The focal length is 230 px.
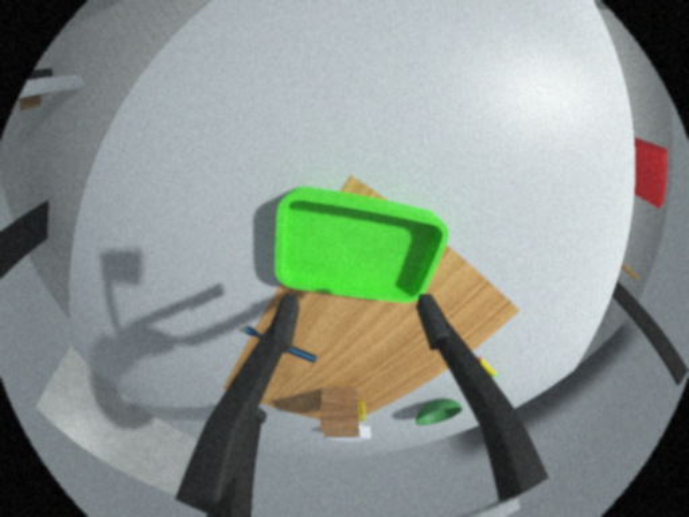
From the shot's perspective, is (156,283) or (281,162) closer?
(281,162)

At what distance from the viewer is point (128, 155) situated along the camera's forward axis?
0.422 ft

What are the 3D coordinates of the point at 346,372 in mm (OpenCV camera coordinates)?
(3, 156, 283)

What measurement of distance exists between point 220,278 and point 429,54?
0.26 m

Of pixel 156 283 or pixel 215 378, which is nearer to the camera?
pixel 156 283

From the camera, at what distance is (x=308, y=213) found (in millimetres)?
166

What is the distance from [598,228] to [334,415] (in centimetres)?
46.5

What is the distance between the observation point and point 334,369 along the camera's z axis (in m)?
0.28

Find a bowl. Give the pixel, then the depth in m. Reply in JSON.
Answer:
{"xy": [439, 415], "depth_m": 0.373}

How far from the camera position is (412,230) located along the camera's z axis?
17.4 cm

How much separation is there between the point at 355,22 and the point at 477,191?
0.16 m

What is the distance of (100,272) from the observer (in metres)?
0.20

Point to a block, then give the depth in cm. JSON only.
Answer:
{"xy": [339, 412], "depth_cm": 27.0}

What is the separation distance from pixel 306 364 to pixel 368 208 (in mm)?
223

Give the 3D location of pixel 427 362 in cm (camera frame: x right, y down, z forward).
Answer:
(11.6, 14.6, 27.9)

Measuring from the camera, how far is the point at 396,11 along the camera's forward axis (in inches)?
3.41

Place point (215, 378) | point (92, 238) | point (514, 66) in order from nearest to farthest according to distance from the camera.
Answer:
point (514, 66)
point (92, 238)
point (215, 378)

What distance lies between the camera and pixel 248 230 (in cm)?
17.5

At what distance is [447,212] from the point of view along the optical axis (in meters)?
0.17

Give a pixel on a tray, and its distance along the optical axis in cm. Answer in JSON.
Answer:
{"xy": [357, 245], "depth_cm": 18.0}
